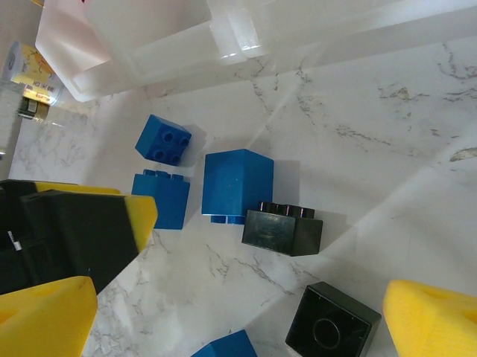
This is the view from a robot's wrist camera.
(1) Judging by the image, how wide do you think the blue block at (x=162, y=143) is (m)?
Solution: approximately 0.036 m
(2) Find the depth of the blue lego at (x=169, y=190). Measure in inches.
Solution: approximately 8.7 in
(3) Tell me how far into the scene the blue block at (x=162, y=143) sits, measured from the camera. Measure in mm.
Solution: approximately 229 mm
